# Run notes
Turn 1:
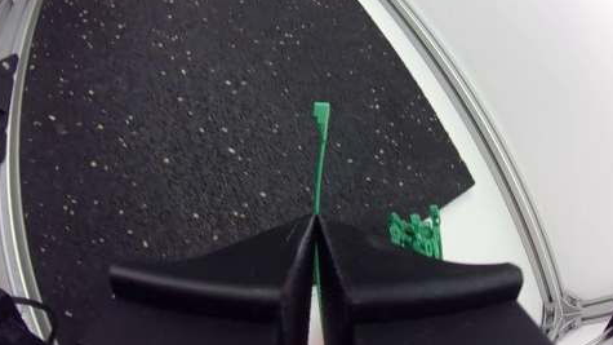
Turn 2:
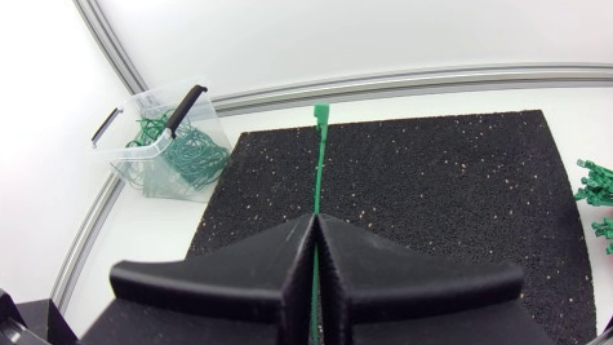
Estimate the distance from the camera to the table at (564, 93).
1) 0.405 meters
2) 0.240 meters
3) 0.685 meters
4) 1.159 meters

1

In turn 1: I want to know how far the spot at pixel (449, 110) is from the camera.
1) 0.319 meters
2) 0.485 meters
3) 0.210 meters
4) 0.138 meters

2

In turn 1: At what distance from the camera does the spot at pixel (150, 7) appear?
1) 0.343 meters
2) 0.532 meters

1

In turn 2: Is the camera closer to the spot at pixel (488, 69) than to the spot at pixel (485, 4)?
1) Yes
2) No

2

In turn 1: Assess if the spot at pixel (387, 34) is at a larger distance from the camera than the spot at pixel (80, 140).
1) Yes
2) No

1

